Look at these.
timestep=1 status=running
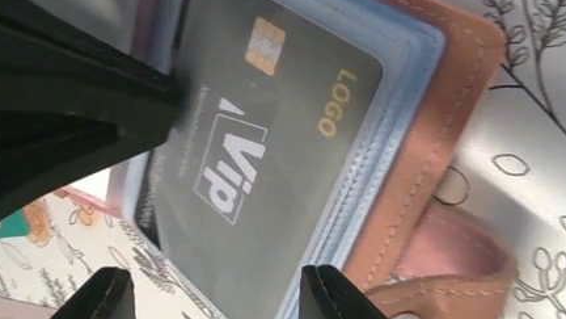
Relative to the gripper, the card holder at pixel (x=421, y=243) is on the right.
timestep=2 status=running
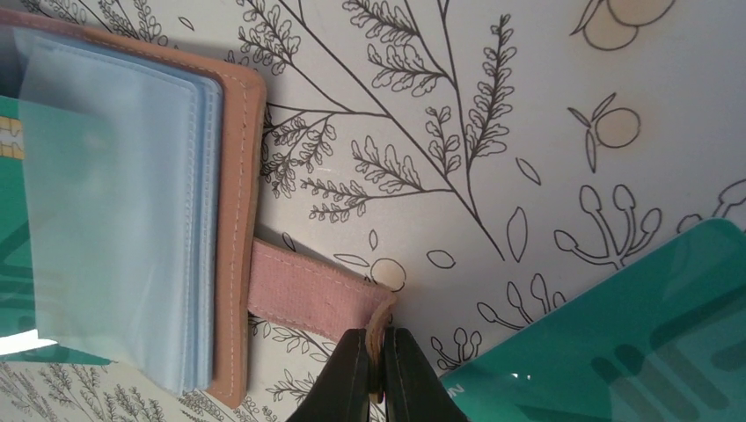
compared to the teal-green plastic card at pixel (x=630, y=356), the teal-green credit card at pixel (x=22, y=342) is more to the left in this shot.
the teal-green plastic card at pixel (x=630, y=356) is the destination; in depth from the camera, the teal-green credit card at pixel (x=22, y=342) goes closer
